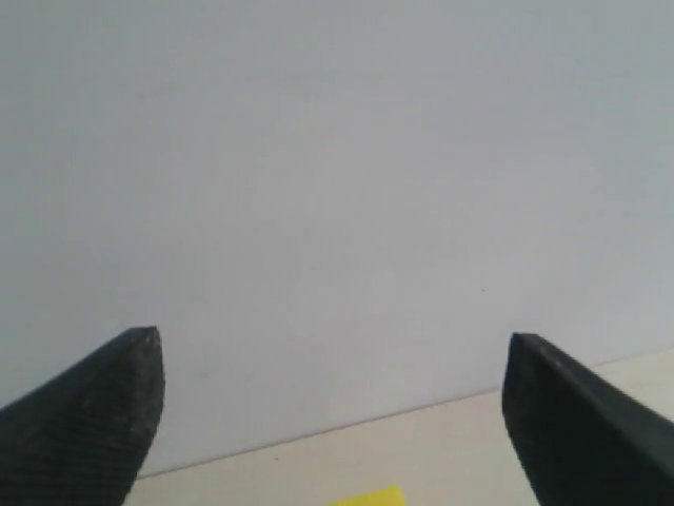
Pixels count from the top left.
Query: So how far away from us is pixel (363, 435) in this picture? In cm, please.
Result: Approximately 50.1 cm.
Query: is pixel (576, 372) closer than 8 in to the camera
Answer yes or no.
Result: yes
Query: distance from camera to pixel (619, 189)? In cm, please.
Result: Roughly 41.8 cm.
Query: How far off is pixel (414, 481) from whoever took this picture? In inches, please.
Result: I'd say 18.6 in.
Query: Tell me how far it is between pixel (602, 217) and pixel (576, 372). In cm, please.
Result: 38.2 cm
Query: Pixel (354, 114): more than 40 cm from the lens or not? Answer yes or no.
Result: no
